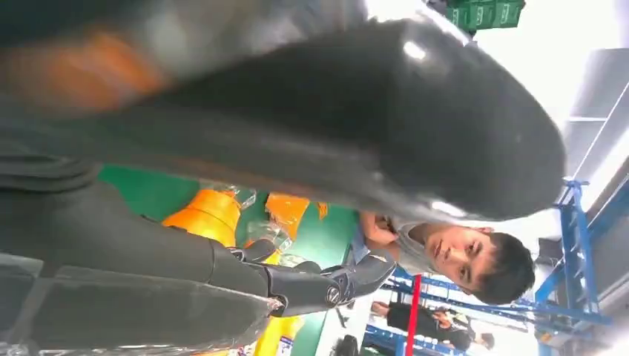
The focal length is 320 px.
point (180, 184) camera distance (m)	0.313
point (133, 199) depth (from camera) (m)	0.268
depth reading for point (268, 231) (m)	0.407
point (561, 117) → point (268, 231) length (m)	4.149
point (180, 184) / point (133, 199) distance (m)	0.051
